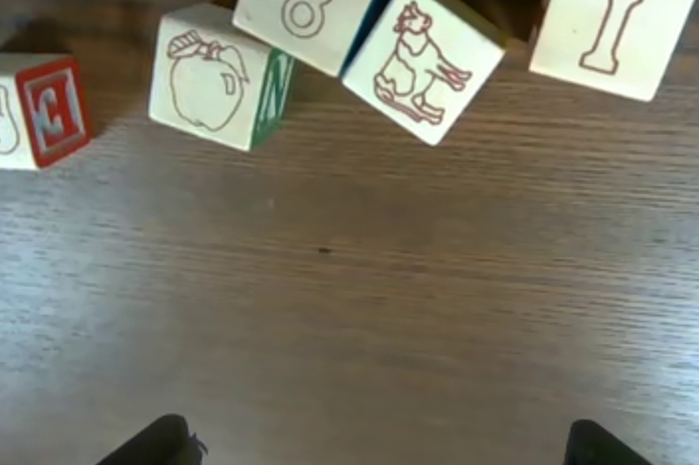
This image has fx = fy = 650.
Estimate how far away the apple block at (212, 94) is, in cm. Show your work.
True size ≈ 3.1 cm
Endpoints: (199, 135), (234, 28)
Apparent size = √((234 - 199)² + (135 - 28)²) = 113 px
Distance from the camera = focal length · true size / apparent size = 650 · 3.1 / 113 = 17.8 cm
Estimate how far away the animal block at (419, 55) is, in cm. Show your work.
True size ≈ 2.9 cm
Endpoints: (377, 26), (475, 94)
Apparent size = √((475 - 377)² + (94 - 26)²) = 119 px
Distance from the camera = focal length · true size / apparent size = 650 · 2.9 / 119 = 15.8 cm
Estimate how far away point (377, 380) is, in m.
0.239
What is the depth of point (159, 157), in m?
0.219
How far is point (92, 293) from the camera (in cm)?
24.8
